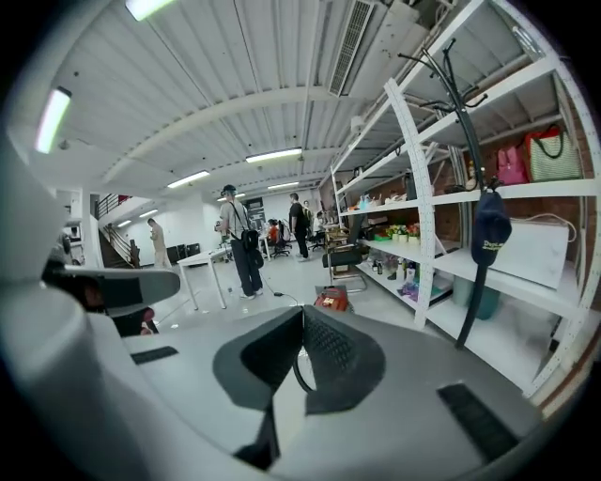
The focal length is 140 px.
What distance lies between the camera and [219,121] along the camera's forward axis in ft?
6.069

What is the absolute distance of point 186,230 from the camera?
15.892 feet

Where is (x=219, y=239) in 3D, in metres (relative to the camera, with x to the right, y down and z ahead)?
(-3.562, 0.138, 5.620)

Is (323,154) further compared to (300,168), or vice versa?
(300,168)

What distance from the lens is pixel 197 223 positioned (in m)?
4.874

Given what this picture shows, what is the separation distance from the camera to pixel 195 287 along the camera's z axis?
269.7 centimetres

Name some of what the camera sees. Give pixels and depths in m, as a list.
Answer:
- vacuum cleaner (331, 299): 0.953 m

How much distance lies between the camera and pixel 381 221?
212.7cm

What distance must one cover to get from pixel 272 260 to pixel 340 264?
291.5cm

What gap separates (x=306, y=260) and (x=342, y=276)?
5.042 ft

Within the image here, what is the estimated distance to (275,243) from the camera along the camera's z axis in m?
4.409

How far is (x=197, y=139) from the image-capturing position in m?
2.091

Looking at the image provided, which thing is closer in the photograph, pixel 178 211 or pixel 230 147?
pixel 230 147

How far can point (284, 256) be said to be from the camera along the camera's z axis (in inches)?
183.53

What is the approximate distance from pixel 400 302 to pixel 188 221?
6.793 metres

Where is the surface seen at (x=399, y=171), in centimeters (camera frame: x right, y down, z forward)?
(124.9, -82.6, 152.4)

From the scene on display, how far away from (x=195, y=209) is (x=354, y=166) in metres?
5.706
